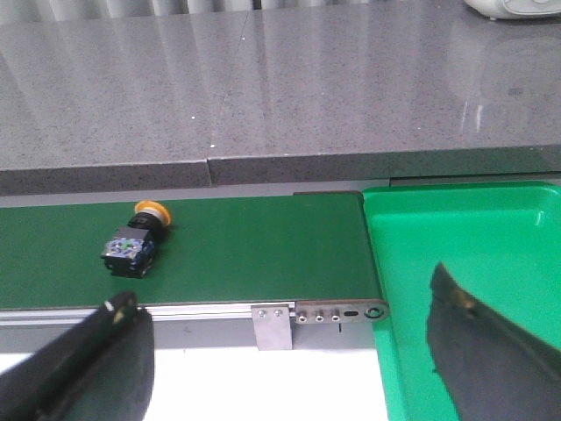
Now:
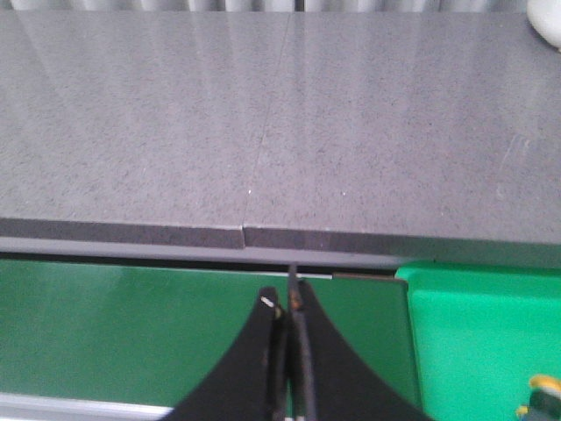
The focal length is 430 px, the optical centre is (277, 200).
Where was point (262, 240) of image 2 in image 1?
[227, 173]
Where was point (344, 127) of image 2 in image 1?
[299, 84]
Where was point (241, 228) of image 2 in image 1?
[206, 161]
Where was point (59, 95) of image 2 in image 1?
[30, 81]
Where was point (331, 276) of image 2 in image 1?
[291, 194]
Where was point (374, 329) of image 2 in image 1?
[332, 226]
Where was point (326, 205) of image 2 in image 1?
[284, 138]
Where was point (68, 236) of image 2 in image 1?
[40, 186]
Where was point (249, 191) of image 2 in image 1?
[212, 134]
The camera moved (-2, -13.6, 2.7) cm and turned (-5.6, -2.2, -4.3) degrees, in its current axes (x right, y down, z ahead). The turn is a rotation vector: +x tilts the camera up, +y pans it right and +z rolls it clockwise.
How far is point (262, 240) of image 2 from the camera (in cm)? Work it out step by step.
Match in image 1: (227, 173)
Lens distortion: small
Without the rotation = (227, 173) rotated by (5.6, 2.2, 4.3) degrees = (247, 128)
Shift in y = 128 - 240 = -112 px
Pixels from centre = 128 - 200 = -72 px
Depth = (focal length * move down - pixels from centre * move ahead) / shift = (430 * (-13.6) - (-72) * 2.7) / (-112) = (-5848 - (-194.4)) / (-112) = -5653.6 / (-112) = 50.5 cm
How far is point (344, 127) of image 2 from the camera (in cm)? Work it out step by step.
Match in image 1: (299, 84)
Lens distortion: small
Without the rotation = (299, 84) rotated by (5.6, 2.2, 4.3) degrees = (327, 40)
Shift in y = 40 - 127 = -87 px
Pixels from centre = 40 - 200 = -160 px
Depth = (focal length * move down - pixels from centre * move ahead) / shift = (430 * (-13.6) - (-160) * 2.7) / (-87) = (-5848 - (-432)) / (-87) = -5416 / (-87) = 62.3 cm
